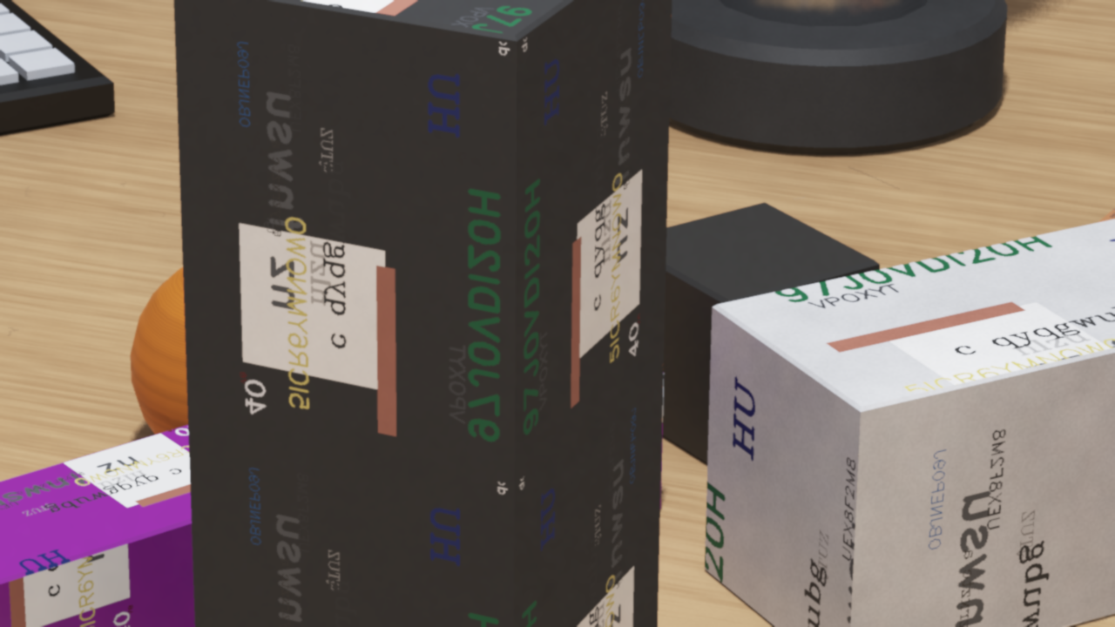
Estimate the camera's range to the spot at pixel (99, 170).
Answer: 115.2 centimetres
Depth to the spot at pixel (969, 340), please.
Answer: 86.7 centimetres
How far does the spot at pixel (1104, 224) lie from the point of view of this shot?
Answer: 93.2 centimetres
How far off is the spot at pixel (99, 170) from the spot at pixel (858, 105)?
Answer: 23.6 centimetres
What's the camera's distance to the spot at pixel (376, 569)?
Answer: 74.5 centimetres
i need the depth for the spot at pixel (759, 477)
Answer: 88.1 centimetres
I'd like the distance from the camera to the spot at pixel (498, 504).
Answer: 72.7 centimetres
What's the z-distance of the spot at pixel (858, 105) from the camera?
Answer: 115.9 centimetres
